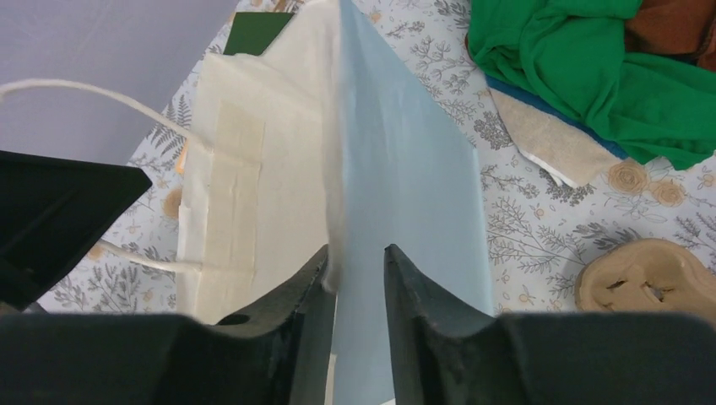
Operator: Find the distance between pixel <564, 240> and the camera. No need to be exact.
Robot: Around 40 cm.
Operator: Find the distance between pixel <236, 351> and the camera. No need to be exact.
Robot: Around 4 cm.
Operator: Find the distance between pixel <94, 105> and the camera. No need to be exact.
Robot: Around 51 cm.
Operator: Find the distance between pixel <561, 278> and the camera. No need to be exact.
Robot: Around 39 cm.
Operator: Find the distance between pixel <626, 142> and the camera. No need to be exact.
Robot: Around 34 cm.
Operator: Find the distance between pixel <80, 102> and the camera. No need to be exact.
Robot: Around 49 cm.
